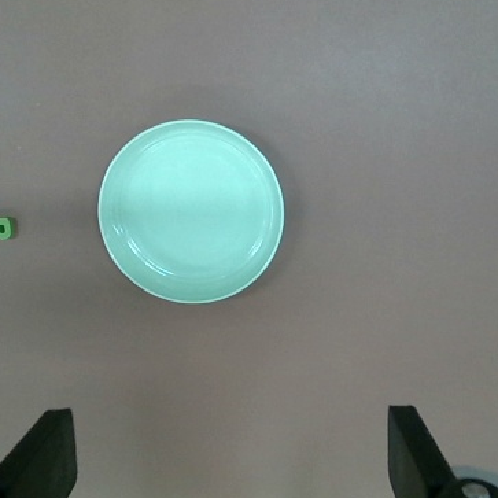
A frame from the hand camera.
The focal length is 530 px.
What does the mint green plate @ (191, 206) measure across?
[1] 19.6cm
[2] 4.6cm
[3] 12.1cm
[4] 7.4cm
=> [1] 19.6cm
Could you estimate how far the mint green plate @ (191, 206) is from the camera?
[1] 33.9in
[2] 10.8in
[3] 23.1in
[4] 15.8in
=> [3] 23.1in
